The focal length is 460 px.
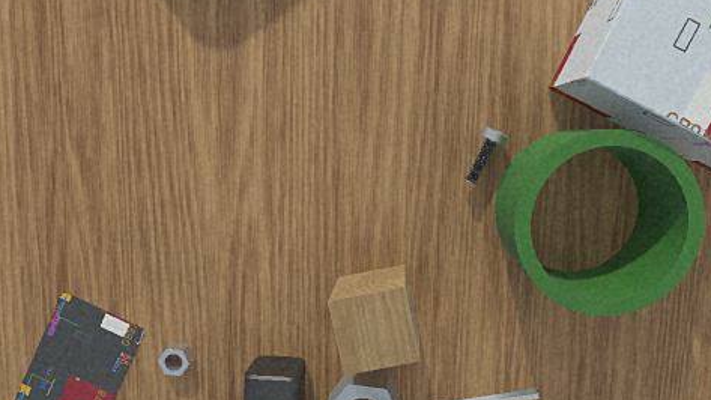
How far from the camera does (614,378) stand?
10.60 inches

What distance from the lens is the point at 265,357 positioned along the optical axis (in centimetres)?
28.7

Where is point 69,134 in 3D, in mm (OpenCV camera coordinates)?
(-162, -38, 283)

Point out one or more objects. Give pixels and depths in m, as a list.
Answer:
- block (375, 321): 0.238 m
- plug (274, 399): 0.266 m
- bolt (486, 152): 0.247 m
- card (77, 370): 0.304 m

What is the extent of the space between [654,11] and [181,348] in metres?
0.306

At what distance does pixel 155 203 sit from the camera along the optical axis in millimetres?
284

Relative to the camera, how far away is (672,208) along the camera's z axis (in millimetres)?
218

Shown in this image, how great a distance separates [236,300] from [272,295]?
2.2 cm

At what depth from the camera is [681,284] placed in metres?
0.257

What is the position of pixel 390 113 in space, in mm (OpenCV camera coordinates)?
(21, -50, 261)

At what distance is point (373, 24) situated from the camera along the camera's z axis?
25.5 centimetres

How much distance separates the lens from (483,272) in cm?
26.9

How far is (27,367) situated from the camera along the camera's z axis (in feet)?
1.009
